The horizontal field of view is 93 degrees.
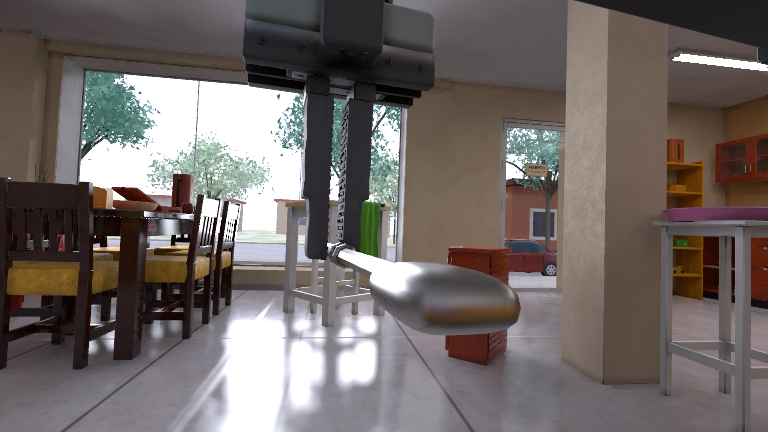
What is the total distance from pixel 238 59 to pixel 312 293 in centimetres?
267.3

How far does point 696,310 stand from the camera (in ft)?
12.11

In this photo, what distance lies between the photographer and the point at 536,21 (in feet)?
9.98

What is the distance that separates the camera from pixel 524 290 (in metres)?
4.41

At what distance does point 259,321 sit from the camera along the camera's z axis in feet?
8.75

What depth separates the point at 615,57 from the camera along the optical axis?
1811 millimetres

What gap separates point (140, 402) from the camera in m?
1.42

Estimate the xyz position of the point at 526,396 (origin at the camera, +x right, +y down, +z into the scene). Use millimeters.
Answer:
(623, 789, 1597)

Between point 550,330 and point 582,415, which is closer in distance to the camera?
point 582,415

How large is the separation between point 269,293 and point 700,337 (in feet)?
12.02

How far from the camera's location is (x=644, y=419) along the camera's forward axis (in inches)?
56.38

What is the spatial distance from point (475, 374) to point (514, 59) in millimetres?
3171

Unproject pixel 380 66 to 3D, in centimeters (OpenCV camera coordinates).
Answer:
(-0.2, -8.8, 21.4)

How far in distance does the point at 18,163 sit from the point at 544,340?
192.21 inches

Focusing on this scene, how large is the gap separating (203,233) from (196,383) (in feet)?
3.43

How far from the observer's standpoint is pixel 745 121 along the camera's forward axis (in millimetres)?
4610

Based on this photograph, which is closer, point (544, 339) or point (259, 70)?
point (259, 70)

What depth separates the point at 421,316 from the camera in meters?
0.06

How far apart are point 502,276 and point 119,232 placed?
209.4 cm

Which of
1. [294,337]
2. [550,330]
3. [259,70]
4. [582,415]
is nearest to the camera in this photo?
[259,70]

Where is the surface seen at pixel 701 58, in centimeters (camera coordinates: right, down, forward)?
(297.2, -147.4, 341.9)

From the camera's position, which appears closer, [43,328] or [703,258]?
[43,328]

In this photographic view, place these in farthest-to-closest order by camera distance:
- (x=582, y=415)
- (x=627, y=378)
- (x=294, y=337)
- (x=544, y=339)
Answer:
(x=544, y=339)
(x=294, y=337)
(x=627, y=378)
(x=582, y=415)
